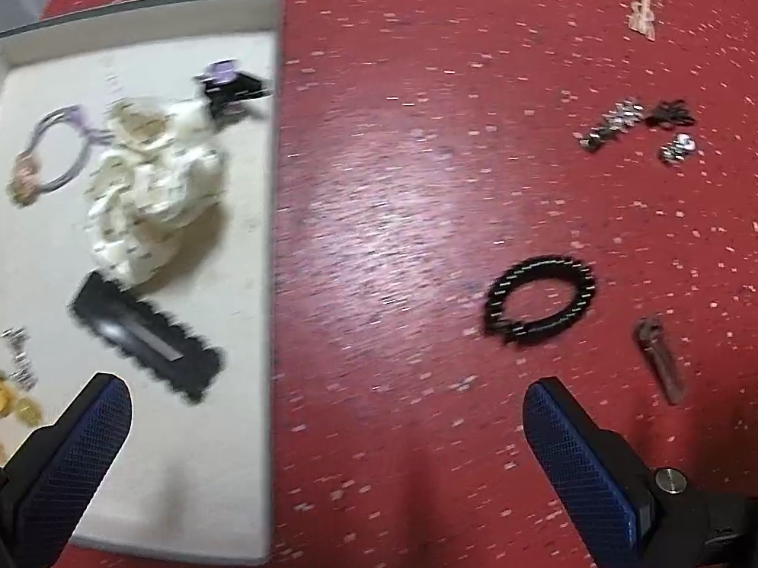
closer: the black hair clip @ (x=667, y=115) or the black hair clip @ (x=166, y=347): the black hair clip @ (x=166, y=347)
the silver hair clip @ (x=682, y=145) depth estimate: 23.8 cm
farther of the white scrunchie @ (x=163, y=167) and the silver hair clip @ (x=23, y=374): the silver hair clip
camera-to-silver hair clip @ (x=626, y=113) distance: 24.1 cm
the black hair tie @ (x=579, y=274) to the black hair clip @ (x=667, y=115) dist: 14.6 cm
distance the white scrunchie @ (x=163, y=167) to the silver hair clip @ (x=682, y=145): 30.6 cm
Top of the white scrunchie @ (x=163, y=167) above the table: 6.3 cm
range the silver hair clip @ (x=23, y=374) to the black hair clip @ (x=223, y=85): 18.5 cm
